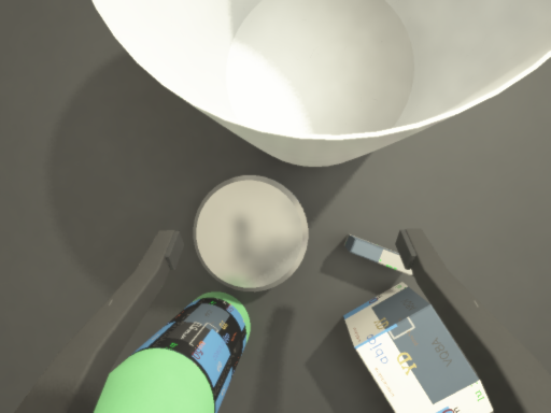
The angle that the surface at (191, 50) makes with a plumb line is 5°.
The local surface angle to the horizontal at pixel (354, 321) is 90°.
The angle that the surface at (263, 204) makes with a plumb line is 90°.
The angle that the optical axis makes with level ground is 84°.
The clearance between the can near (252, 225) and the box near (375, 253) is 1.2 inches.
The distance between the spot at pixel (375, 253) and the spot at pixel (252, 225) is 3.4 inches.
